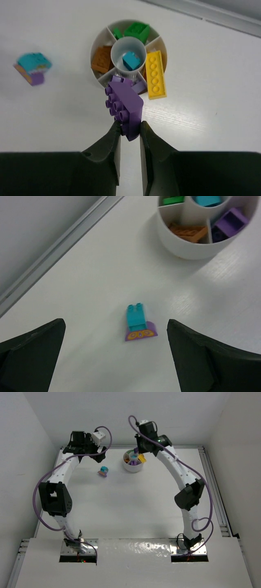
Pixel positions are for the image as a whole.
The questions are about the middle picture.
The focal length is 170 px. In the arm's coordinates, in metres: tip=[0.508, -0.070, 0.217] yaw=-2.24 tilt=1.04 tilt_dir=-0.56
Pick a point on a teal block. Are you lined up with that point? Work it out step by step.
Teal block: at (135, 317)
Where the gripper would land if lowered straight down: (136, 325)
Error right in the picture ≈ 0.000 m
Error up in the picture ≈ 0.015 m
Picture right, in the arm's axes = (cos(yaw), sin(yaw)) = (cos(-2.24), sin(-2.24)) = (-0.620, -0.784)
Picture up, in the arm's axes = (-sin(yaw), cos(yaw)) = (0.784, -0.620)
Move = error right · picture right + error up · picture up = 0.000 · (-0.620, -0.784) + 0.015 · (0.784, -0.620) = (0.012, -0.009) m
New position = tip + move = (0.508, -0.070) + (0.012, -0.009) = (0.520, -0.079) m
Length of the move = √(0.012² + (-0.009)²) = 0.015 m
Lined up (within 0.02 m)? 0.015 < 0.02, so yes
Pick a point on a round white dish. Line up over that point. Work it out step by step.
Round white dish: at (182, 246)
Where the gripper would land if lowered straight down: (136, 325)
Error right in the picture ≈ 0.082 m
Error up in the picture ≈ 0.127 m
Picture right, in the arm's axes = (cos(yaw), sin(yaw)) = (cos(-2.24), sin(-2.24)) = (-0.620, -0.784)
Picture up, in the arm's axes = (-sin(yaw), cos(yaw)) = (0.784, -0.620)
Move = error right · picture right + error up · picture up = 0.082 · (-0.620, -0.784) + 0.127 · (0.784, -0.620) = (0.049, -0.143) m
New position = tip + move = (0.508, -0.070) + (0.049, -0.143) = (0.557, -0.213) m
Length of the move = √(0.049² + (-0.143)²) = 0.151 m
Lined up before the move (within 0.02 m)? 0.151 ≥ 0.02, so no
